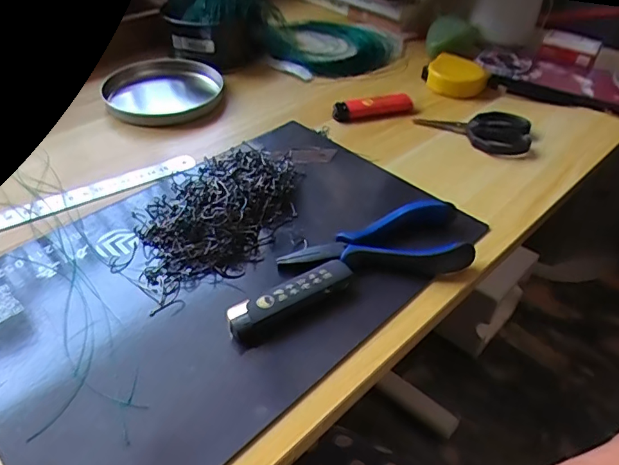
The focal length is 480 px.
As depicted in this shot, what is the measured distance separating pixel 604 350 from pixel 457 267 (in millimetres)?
1271

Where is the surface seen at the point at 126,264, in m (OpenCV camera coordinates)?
(-0.115, 0.020, 0.305)

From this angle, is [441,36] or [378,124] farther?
[441,36]

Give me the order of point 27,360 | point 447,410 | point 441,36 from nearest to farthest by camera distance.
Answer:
point 27,360 < point 441,36 < point 447,410

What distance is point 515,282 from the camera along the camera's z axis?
4.103 ft

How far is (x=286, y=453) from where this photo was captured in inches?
8.86

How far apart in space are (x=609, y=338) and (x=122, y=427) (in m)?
1.456

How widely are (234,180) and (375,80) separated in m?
0.244

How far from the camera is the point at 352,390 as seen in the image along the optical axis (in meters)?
0.248

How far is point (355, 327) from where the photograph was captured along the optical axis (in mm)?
279

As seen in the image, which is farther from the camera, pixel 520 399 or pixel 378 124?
pixel 520 399

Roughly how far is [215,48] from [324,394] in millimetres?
386

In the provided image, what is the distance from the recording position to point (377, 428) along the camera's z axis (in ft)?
3.536

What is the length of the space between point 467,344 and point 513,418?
19.1cm

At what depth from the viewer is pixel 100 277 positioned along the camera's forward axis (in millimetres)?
297

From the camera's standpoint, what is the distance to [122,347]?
10.30 inches

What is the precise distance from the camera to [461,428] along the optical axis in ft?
3.527

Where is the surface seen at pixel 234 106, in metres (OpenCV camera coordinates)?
(-0.073, -0.122, 0.471)

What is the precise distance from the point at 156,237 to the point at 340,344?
0.447ft

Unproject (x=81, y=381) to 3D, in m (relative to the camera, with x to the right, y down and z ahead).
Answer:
(-0.116, 0.076, 0.245)

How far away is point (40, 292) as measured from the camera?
0.287 metres

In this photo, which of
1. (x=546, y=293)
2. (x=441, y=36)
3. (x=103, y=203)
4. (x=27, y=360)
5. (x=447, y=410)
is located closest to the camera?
(x=27, y=360)
